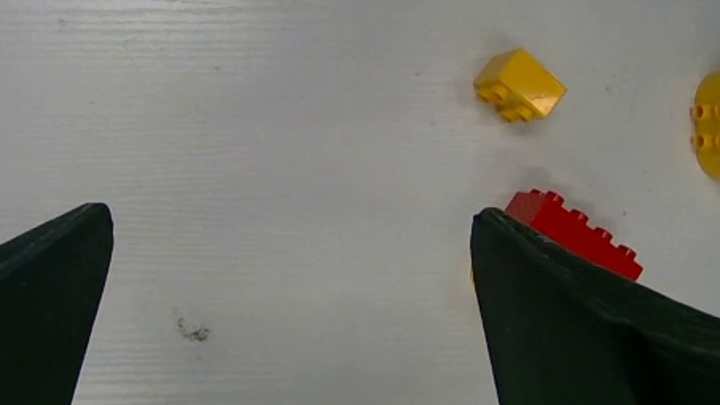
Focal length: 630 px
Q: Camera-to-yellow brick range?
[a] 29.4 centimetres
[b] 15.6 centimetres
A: [a]
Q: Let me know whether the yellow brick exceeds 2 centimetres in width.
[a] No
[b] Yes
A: [b]
